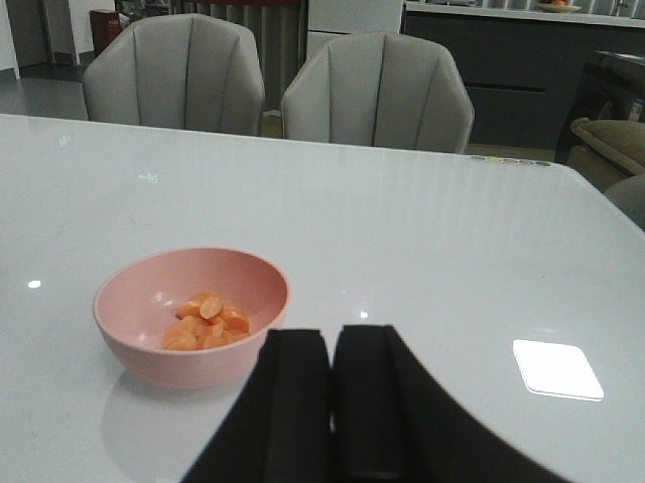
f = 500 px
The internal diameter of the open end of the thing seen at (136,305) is 12.7 centimetres.
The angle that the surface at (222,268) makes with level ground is 59 deg.
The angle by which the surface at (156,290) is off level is 65 deg.
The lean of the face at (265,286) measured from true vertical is 22 deg.
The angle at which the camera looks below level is 28 deg.
